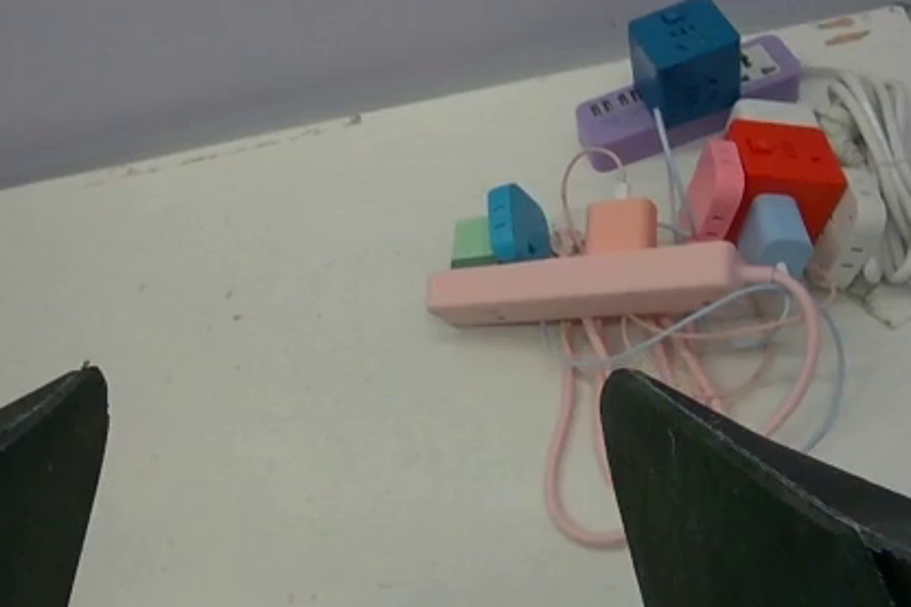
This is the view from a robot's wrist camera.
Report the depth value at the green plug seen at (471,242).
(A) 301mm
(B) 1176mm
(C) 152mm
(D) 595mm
D
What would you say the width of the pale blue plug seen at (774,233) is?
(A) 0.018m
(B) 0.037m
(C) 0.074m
B
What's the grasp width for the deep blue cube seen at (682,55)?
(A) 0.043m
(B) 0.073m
B
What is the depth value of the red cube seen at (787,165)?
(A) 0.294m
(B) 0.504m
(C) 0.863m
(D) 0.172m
B
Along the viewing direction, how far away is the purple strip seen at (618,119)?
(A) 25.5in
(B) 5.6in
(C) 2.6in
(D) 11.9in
A
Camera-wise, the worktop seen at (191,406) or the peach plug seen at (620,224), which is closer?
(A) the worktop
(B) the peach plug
B
